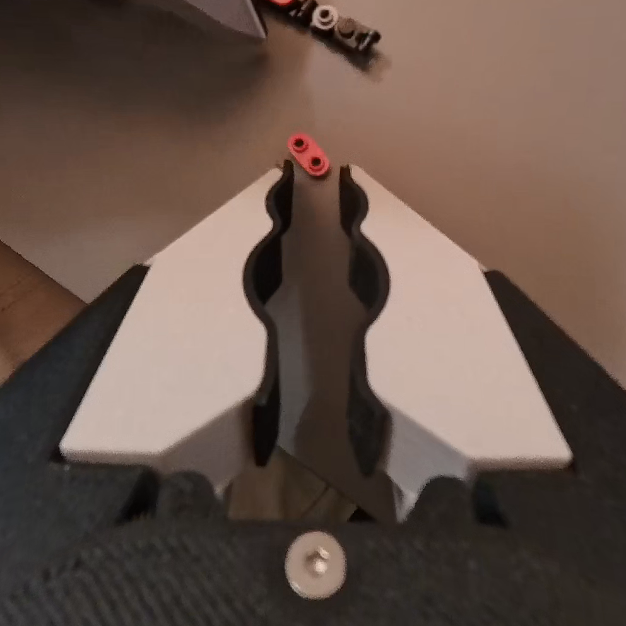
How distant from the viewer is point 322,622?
53 millimetres

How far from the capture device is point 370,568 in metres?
0.06

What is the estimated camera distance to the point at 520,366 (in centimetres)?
7.8

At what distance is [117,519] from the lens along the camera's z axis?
0.207 feet

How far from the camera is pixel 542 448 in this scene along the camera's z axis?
0.226 feet

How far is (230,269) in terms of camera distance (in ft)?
0.31

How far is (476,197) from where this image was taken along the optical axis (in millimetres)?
151

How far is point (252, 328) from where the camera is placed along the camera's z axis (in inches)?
3.29

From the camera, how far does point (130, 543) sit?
57 mm
